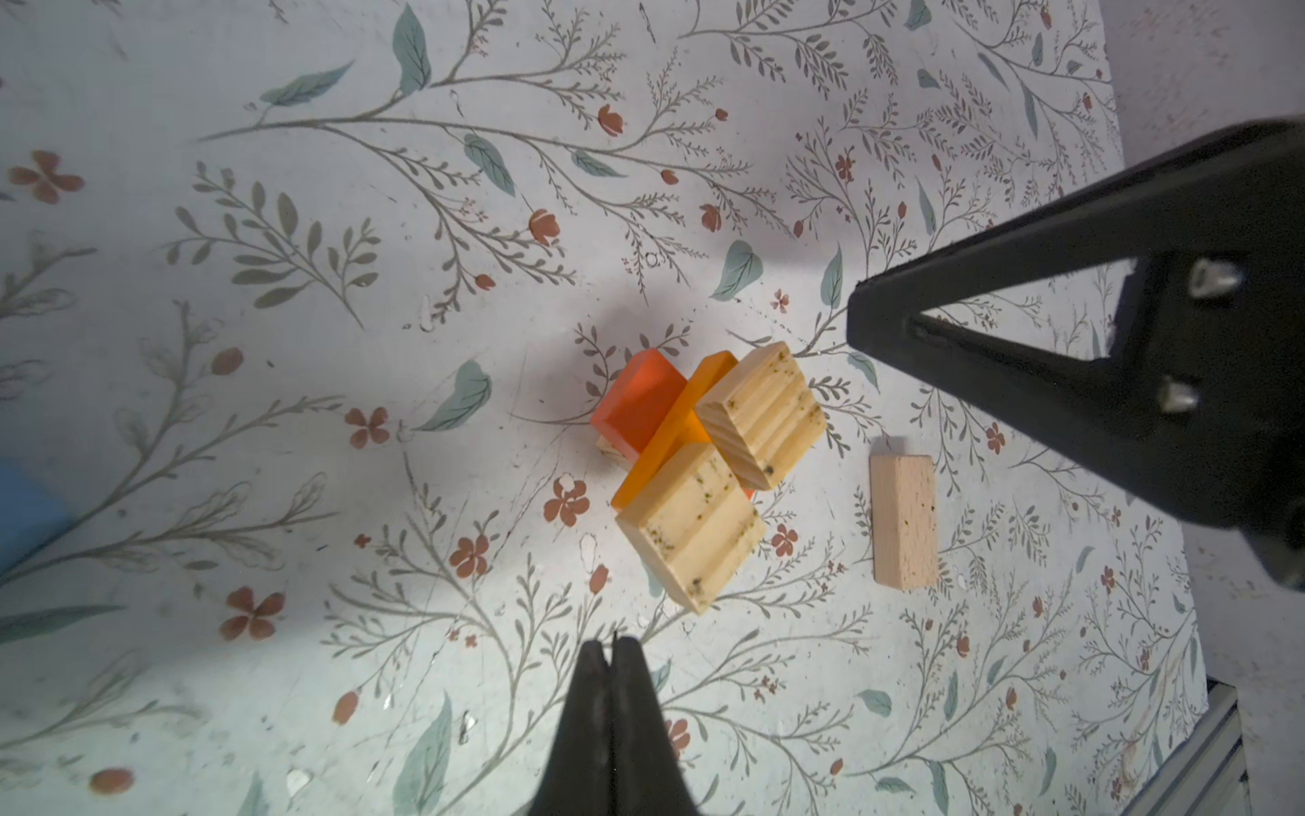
A cursor meant for the plain tan block near (905, 519) was placed on the orange block near (671, 430) by mistake. Which direction, as seen in this photo, corrects it: right or left?
Answer: right
In 'from the camera, the orange block near (671, 430) is on the ___ of the plain tan block near (905, 519)', which option is incorrect, right or left?
Answer: right
Would the red-orange block near (639, 403) need a longer hook than the plain tan block near (905, 519) to pull it in to the camera?
Answer: no
